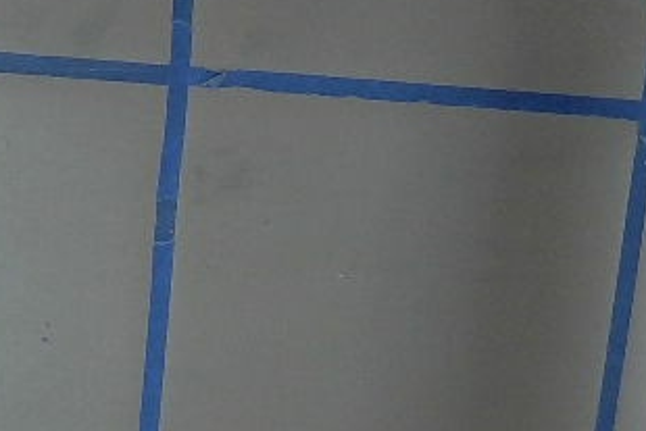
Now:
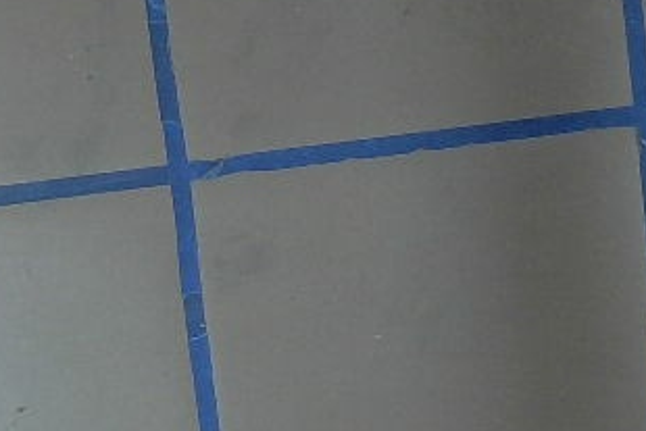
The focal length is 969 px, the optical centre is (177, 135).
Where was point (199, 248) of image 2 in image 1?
[183, 155]
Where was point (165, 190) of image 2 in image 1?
[161, 90]
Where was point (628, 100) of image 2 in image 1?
[637, 95]
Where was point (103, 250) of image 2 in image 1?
[87, 138]
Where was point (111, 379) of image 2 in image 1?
[70, 267]
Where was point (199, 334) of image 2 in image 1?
[166, 239]
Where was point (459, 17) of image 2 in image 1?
out of view
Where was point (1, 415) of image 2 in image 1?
out of view
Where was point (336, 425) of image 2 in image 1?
[282, 354]
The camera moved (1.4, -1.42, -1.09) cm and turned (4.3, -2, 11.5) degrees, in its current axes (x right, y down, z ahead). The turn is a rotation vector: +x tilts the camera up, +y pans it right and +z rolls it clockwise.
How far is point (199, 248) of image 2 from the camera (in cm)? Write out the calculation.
Same point in image 1: (183, 155)
Lens distortion: small
Without the rotation = (183, 155) rotated by (-4.3, 2, -11.5) degrees = (228, 223)
Disparity in x = 228 − 199 = 29 px
Pixels from centre = 228 − 177 = 51 px
Depth = (focal length × move right − pixels from centre × move ahead) / disparity = (969 × 1.4 − 51 × (-1.09)) / 29 = (1356.6 − (-55.59)) / 29 = 1412.19 / 29 = 48.7 cm
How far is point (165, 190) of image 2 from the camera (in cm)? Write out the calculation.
Same point in image 1: (161, 90)
Lens distortion: small
Without the rotation = (161, 90) rotated by (-4.3, 2, -11.5) degrees = (193, 163)
Disparity in x = 193 − 165 = 28 px
Pixels from centre = 193 − 177 = 16 px
Depth = (focal length × move right − pixels from centre × move ahead) / disparity = (969 × 1.4 − 16 × (-1.09)) / 28 = (1356.6 − (-17.44)) / 28 = 1374.04 / 28 = 49.1 cm
